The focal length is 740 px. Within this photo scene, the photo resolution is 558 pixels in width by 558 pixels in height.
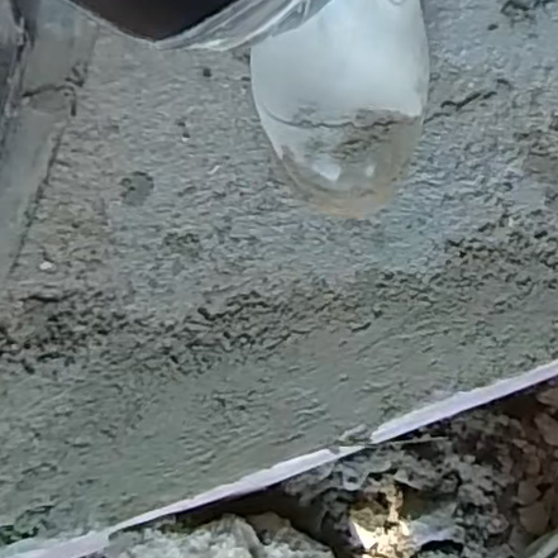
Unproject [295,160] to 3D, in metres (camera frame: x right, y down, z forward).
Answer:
(0.011, -0.071, 0.442)

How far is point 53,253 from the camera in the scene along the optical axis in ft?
1.626

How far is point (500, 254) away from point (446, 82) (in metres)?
0.123

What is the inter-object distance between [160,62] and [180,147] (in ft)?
0.210

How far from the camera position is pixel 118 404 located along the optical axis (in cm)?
46.9

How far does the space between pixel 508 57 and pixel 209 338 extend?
27.0 centimetres

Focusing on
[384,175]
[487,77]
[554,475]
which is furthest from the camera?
[554,475]

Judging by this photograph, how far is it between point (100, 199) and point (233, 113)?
0.338 feet

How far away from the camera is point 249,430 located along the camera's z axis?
0.454 metres

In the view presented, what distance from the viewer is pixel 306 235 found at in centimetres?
47.4

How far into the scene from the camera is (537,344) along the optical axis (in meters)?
0.433

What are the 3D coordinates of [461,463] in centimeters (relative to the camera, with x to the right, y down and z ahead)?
(15.4, 15.5, 61.1)

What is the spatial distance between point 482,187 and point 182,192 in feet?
0.640

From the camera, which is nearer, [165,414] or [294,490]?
[165,414]

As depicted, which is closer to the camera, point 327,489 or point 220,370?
point 220,370

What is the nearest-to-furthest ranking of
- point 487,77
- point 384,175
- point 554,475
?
point 384,175 → point 487,77 → point 554,475

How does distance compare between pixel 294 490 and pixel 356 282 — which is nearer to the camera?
pixel 356 282

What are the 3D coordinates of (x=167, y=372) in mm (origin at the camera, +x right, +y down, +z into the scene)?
(-66, 57, 467)

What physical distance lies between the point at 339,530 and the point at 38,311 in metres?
0.323

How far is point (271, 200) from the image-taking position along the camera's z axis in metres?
0.482

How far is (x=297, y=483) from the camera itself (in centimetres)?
62.0

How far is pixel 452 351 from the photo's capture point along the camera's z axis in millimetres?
441

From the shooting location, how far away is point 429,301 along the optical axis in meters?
0.450
